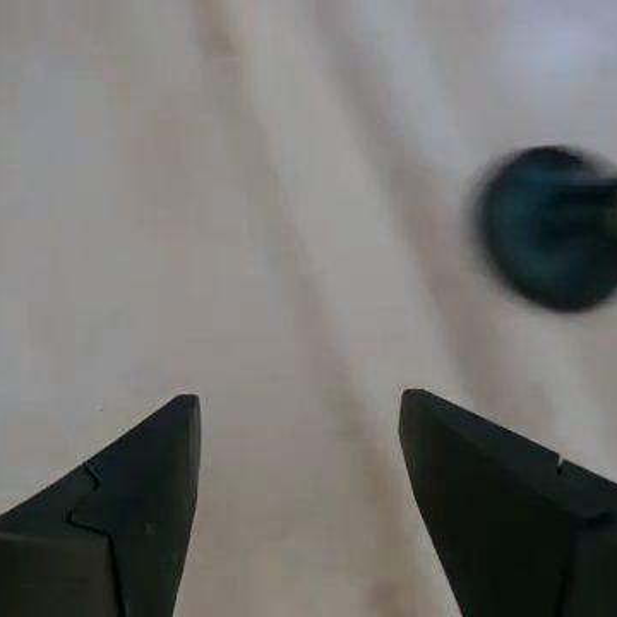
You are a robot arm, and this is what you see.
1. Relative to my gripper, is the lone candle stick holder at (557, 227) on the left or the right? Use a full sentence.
From the hand's current position, the lone candle stick holder at (557, 227) is to the right.
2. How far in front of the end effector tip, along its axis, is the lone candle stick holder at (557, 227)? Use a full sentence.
Along where the gripper points, the separation between its tips and the lone candle stick holder at (557, 227) is 134 millimeters.
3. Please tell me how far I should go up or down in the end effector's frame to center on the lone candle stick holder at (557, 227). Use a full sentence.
In end-effector coordinates, the vertical delta from the gripper's pointing axis to the lone candle stick holder at (557, 227) is 11 millimeters up.
